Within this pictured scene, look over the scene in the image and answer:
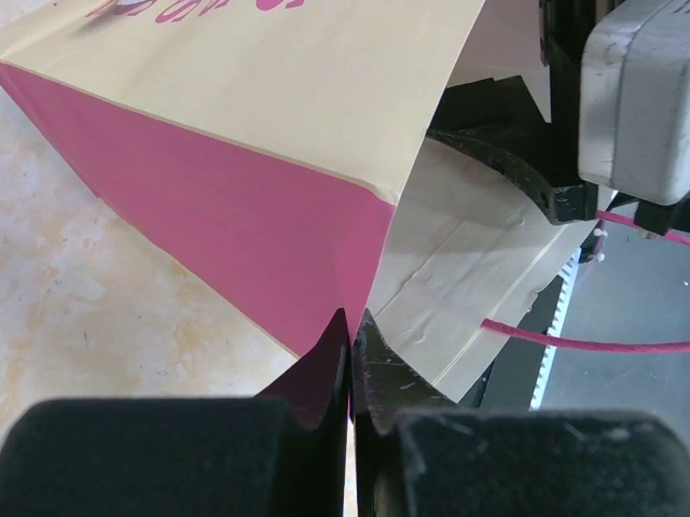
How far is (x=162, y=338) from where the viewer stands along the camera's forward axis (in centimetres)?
31.6

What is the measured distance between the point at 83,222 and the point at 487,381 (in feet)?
1.141

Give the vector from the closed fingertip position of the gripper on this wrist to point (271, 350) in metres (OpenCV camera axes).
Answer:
(-0.057, 0.049, 0.197)

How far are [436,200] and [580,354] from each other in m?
0.334

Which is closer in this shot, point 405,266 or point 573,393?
point 405,266

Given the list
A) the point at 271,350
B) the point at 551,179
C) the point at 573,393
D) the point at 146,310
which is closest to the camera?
the point at 551,179

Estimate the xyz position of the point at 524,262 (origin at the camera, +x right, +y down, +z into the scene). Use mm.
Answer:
(82, 2, 212)

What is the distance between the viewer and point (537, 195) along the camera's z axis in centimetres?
19.2

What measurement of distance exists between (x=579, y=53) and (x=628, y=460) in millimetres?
168

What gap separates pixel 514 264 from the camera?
21.2 centimetres

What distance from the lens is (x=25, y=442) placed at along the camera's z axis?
3.3cm

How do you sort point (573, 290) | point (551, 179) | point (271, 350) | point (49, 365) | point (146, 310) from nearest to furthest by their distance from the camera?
point (551, 179)
point (49, 365)
point (146, 310)
point (271, 350)
point (573, 290)

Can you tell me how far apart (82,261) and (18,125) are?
0.100m

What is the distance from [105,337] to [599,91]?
304 millimetres

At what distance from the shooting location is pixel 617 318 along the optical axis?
0.510m

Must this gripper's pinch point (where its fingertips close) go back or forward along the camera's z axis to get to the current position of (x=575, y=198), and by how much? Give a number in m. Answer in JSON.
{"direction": "forward", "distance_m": 0.030}

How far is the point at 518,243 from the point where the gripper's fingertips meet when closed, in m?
0.106

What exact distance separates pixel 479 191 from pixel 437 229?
0.030 meters

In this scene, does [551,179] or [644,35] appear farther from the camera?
[551,179]

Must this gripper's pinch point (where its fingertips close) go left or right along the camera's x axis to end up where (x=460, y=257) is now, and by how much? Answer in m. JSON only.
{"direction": "right", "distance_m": 0.052}

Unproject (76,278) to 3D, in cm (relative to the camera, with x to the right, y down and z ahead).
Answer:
(-17.4, 1.3, 30.3)

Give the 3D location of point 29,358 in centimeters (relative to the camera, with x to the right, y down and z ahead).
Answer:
(-19.1, 6.0, 28.3)

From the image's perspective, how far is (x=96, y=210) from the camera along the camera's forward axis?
1.038ft

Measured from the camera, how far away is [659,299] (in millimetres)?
548

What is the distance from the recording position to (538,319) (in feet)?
1.495

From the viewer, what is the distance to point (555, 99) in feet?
0.615

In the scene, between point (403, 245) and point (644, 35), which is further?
point (403, 245)
